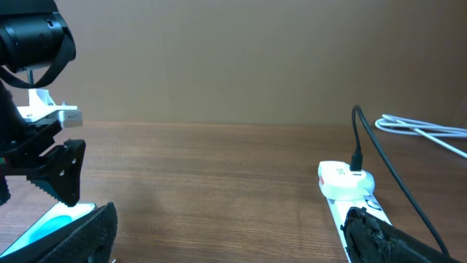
- Which way, right or left in the camera's view, would the socket at pixel 349,182 move if kicked on the side turned toward the phone at pixel 44,226?
A) right
B) left
- A) right
- With the camera held level facing north, which way from centre lies the socket at pixel 349,182, west or east?
A) west
B) east
- B) east
- Compared with the socket at pixel 349,182, does the phone at pixel 44,226 have more room between it and the photo's bottom edge?
A) no
B) yes
- A) no
